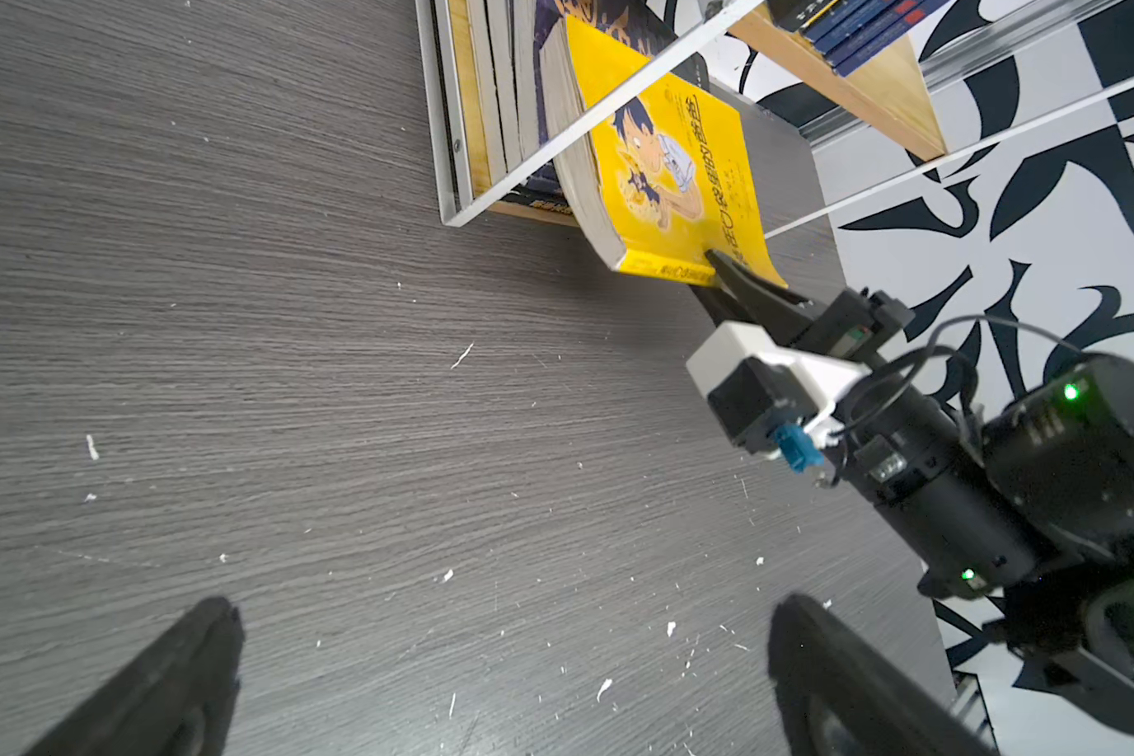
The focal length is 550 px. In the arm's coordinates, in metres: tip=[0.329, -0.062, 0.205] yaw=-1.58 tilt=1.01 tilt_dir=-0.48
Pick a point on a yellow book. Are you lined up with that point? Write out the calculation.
Yellow book: at (659, 190)
Spot straight below the gripper: (231, 591)
Gap right in the picture ≈ 0.190 m
Gap up in the picture ≈ 0.207 m
Picture right, in the arm's axes = (cos(yaw), sin(yaw)) = (cos(-1.58), sin(-1.58)) = (-0.009, -1.000)
Picture up, in the arm's axes = (-sin(yaw), cos(yaw)) = (1.000, -0.009)
Move = gap right × picture right + gap up × picture up = 0.190 × (-0.009, -1.000) + 0.207 × (1.000, -0.009) = (0.205, -0.192) m
Target = tip + move = (0.329, -0.062) + (0.205, -0.192) = (0.534, -0.254) m
Length of the move = √(0.205² + (-0.192)²) = 0.281 m
Lined up (within 0.02 m)? 0.281 ≥ 0.02, so no
